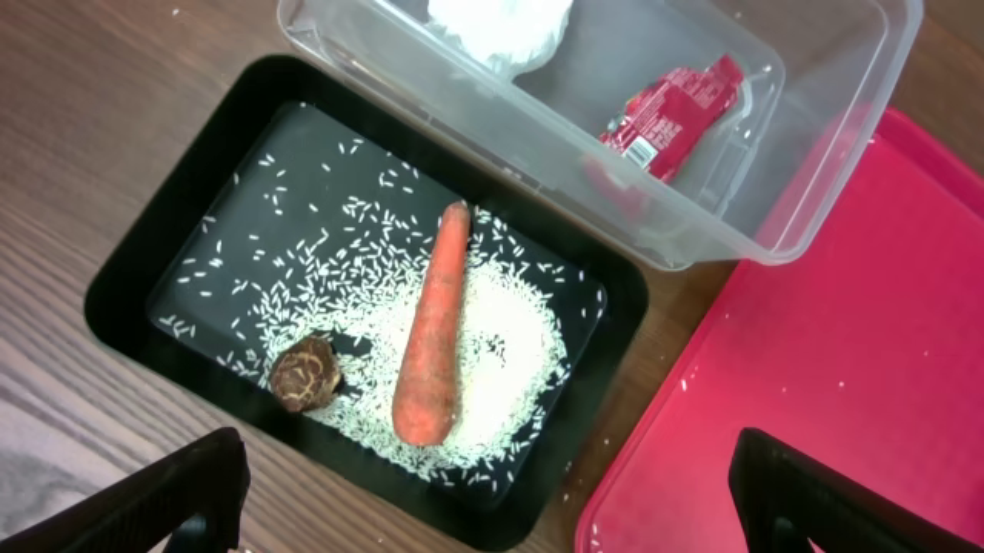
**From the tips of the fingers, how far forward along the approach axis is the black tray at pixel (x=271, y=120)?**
It's 25.3 cm.

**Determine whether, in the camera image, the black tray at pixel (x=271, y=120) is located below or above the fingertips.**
In the camera image, the black tray at pixel (x=271, y=120) is above the fingertips.

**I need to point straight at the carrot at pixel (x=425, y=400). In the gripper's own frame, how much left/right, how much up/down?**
You'd move 3.7 cm to the left and 11.0 cm down.

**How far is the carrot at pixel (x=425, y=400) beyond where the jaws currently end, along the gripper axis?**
About 14.7 cm, forward only.

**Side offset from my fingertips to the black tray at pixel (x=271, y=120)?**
It comes to 13.9 cm to the left.

